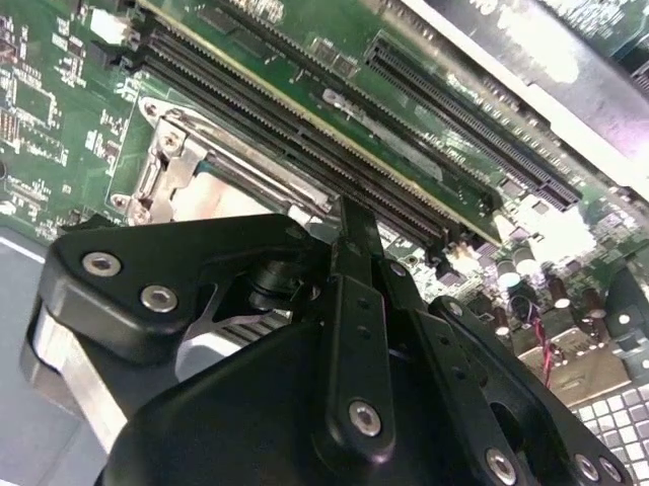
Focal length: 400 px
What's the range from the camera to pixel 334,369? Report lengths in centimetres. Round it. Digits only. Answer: 7
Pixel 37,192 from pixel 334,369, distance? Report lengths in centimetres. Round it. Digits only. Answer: 20
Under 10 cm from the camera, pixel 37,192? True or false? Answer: False
